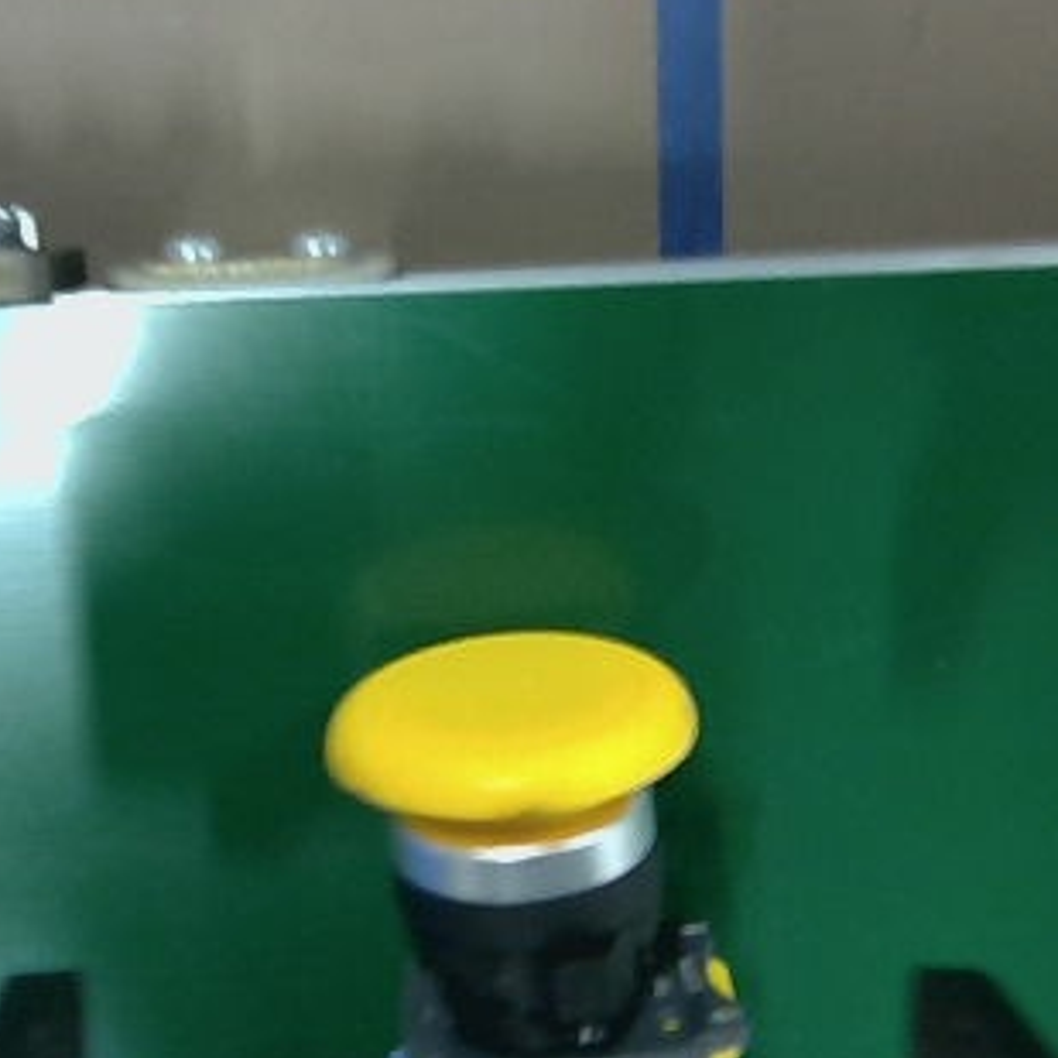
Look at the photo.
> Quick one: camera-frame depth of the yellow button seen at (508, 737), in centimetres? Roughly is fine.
17 centimetres
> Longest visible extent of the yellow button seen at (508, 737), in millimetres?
42 millimetres
